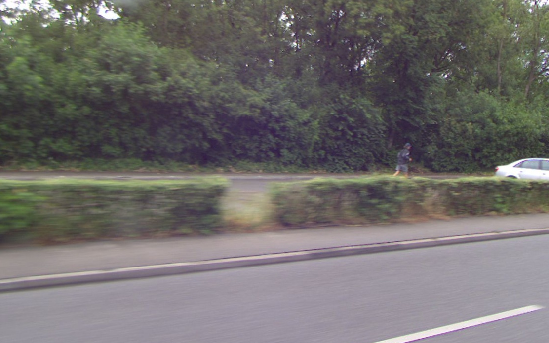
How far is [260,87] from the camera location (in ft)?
94.3

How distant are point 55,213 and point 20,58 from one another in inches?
610

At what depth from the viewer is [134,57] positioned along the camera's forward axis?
22.1m

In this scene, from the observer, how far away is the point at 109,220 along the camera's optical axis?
7.59 metres

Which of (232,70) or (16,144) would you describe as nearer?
(16,144)

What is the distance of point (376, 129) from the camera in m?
36.0

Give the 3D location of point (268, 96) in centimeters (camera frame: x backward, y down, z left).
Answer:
(-2861, -423, 36)

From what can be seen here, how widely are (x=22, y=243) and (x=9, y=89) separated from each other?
1847 centimetres

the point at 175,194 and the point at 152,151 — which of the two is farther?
the point at 152,151

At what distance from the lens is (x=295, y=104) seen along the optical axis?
3040 cm

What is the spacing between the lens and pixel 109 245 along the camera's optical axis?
708 cm

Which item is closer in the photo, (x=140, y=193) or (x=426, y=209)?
(x=140, y=193)

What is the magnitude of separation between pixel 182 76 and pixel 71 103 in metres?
5.45

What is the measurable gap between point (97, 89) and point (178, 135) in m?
5.34

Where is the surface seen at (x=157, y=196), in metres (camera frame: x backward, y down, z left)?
(-7.92, 0.39, 1.91)

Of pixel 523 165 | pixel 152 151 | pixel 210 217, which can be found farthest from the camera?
pixel 152 151

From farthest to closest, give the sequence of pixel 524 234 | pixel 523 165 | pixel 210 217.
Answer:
pixel 523 165 → pixel 524 234 → pixel 210 217

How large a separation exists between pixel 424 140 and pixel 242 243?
116ft

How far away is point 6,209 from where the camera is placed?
6.62 m

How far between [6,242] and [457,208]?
9.91 meters

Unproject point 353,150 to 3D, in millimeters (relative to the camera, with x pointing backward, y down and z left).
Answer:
(-33746, -1406, -5449)

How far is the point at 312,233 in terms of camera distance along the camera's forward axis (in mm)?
8714

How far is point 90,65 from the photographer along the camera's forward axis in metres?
22.5
